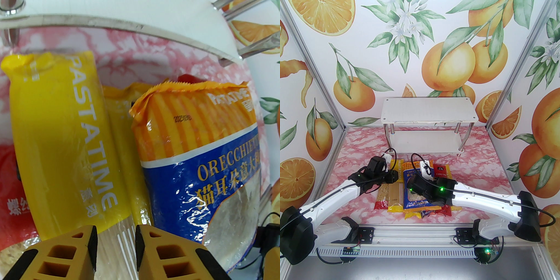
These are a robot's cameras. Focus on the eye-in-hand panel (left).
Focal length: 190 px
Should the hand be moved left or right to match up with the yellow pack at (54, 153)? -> Left.
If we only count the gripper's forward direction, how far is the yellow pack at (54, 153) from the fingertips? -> About 45 mm.
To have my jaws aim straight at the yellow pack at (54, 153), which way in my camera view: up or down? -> Up.
